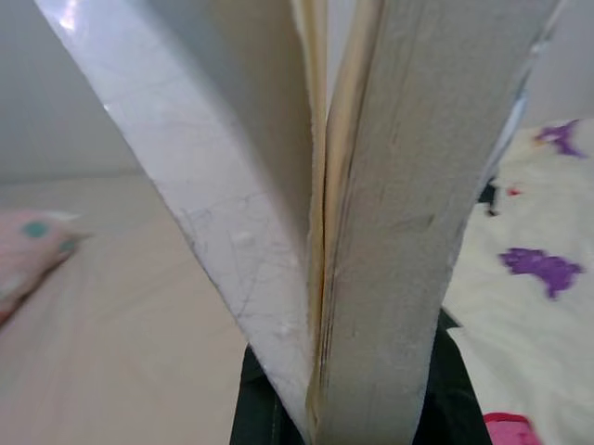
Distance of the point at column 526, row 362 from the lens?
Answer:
approx. 0.437 meters
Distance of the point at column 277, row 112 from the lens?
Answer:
approx. 0.061 meters
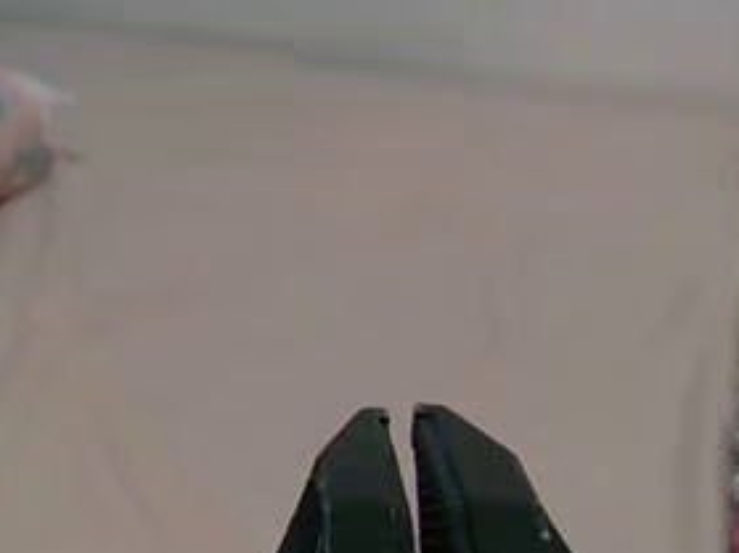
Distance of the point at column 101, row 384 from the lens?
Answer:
approx. 0.693 meters
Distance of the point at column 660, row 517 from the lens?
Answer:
approx. 0.587 meters
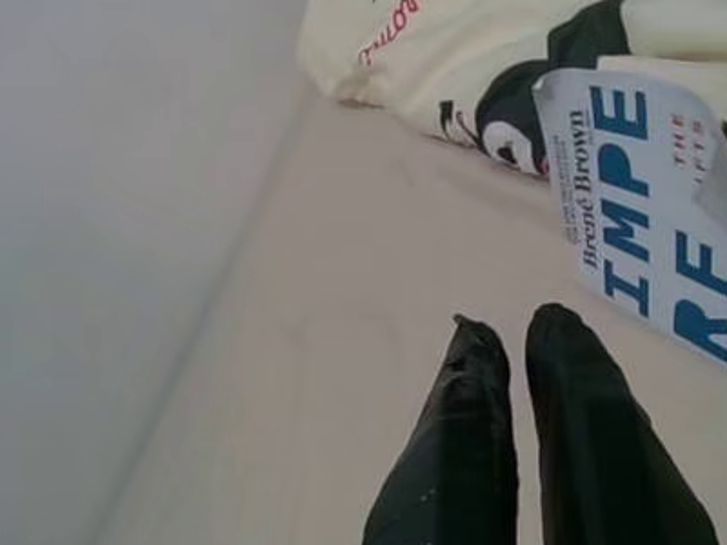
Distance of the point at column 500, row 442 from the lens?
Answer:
approx. 0.077 meters
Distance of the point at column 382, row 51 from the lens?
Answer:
approx. 0.678 meters
